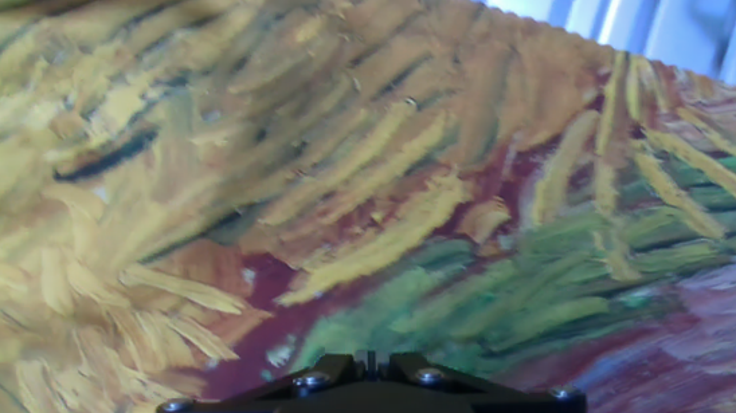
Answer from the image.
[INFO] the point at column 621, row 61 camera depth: 28.7 cm
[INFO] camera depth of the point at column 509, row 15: 29.1 cm
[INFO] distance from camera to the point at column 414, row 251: 29.1 cm
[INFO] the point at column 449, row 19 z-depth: 29.3 cm
